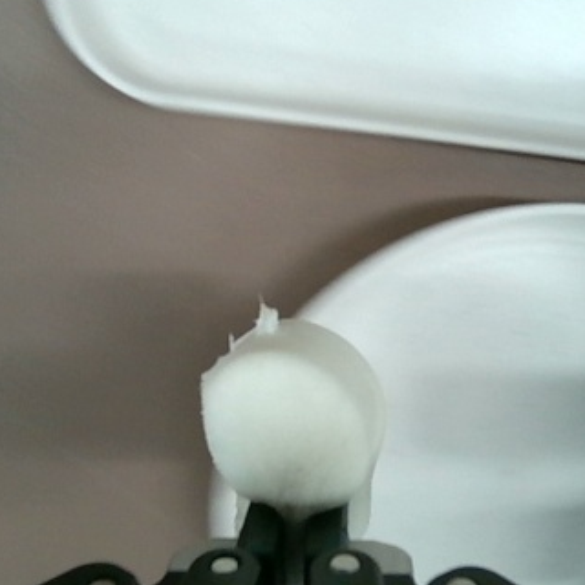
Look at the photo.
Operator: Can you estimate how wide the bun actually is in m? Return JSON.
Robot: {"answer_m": 0.035}
